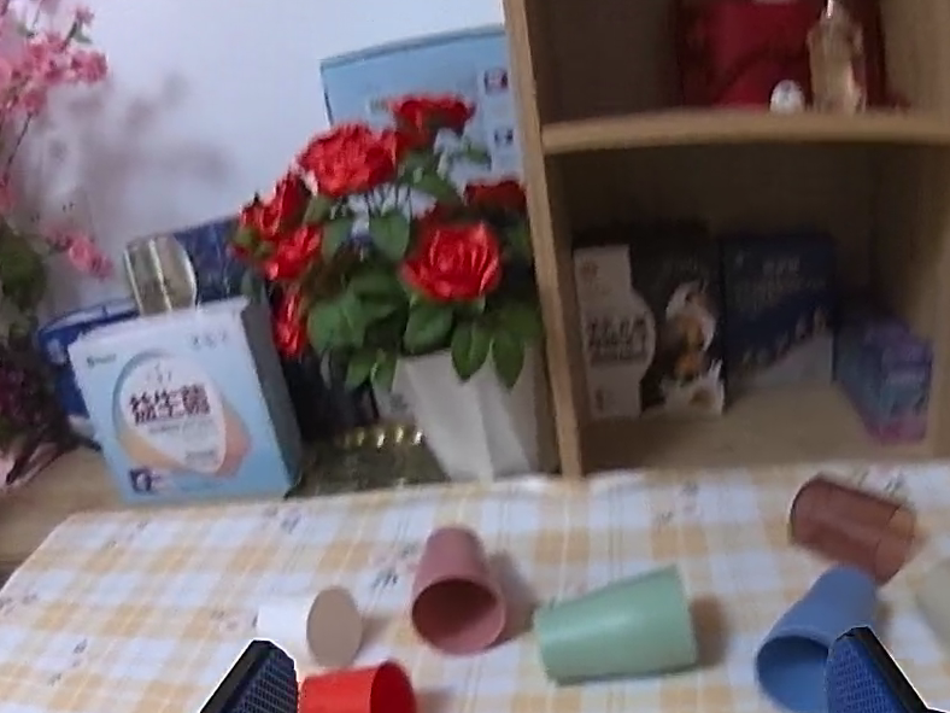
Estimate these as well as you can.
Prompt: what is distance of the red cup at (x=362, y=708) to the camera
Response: 442 mm

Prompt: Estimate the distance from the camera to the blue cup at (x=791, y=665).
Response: 481 mm

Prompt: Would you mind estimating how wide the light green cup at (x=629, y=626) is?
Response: 64 mm

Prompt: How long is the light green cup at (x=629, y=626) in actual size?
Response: 104 mm

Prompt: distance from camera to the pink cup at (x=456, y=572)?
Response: 538 mm

